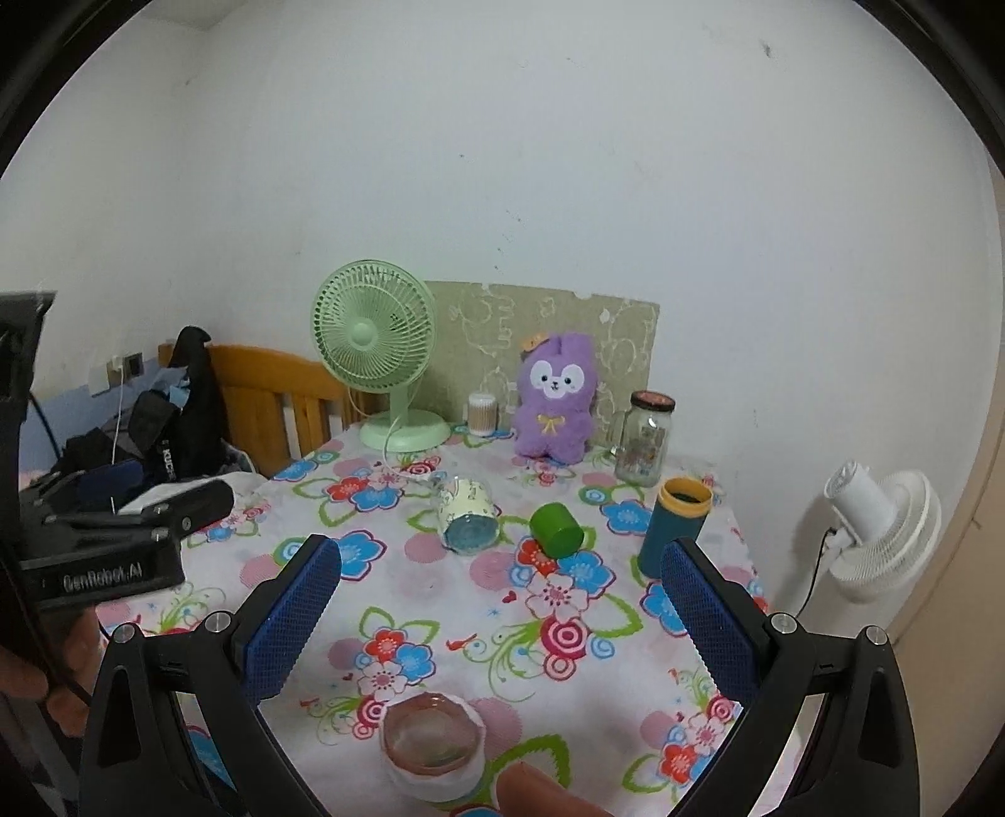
**Question:** Is the purple plush toy's width under 3.8in? Answer in JSON.
**Answer:** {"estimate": false}

**Question:** What is the longest dimension of the purple plush toy, in inches? Answer in JSON.
**Answer:** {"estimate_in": 8.4}

